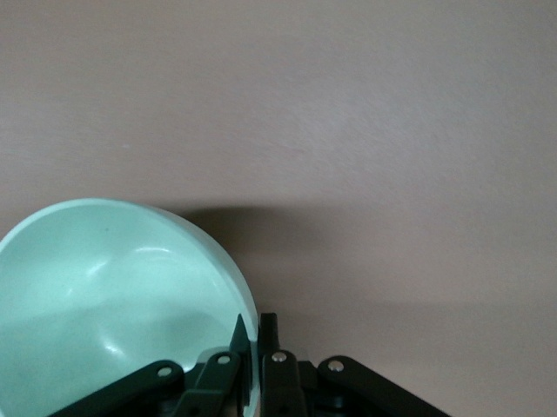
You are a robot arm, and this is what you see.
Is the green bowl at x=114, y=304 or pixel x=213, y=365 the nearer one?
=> Pixel x=213, y=365 is closest.
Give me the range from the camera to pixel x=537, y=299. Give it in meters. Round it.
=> About 0.19 meters.
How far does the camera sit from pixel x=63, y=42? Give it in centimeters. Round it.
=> It's roughly 18 centimeters from the lens.
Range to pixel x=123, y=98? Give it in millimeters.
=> It's roughly 185 millimeters from the lens.
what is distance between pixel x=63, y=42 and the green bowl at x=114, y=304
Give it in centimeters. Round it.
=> Best guess: 15 centimeters.
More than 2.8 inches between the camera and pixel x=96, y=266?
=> Yes.
